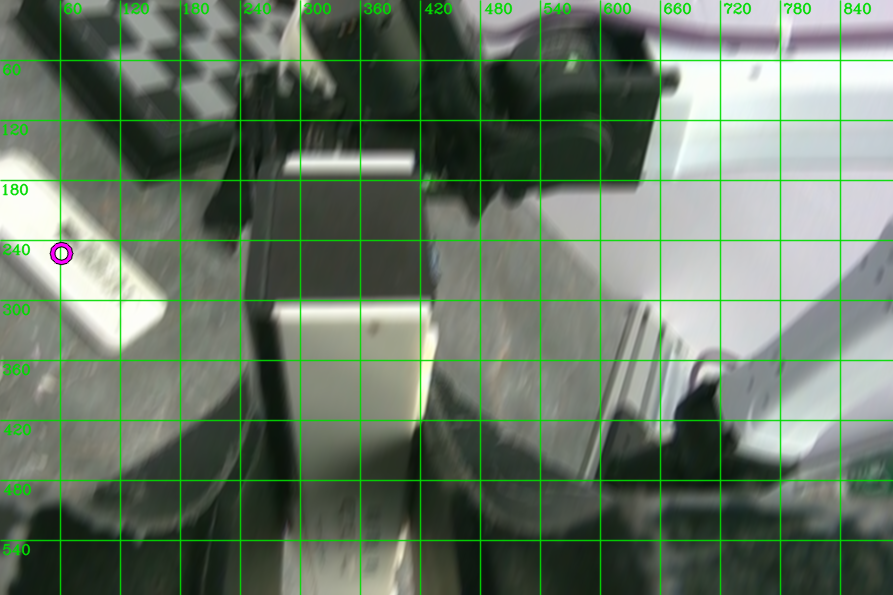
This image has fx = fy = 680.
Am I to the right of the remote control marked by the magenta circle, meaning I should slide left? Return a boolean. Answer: True
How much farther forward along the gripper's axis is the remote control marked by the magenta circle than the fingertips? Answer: Approx. 17.0 centimetres.
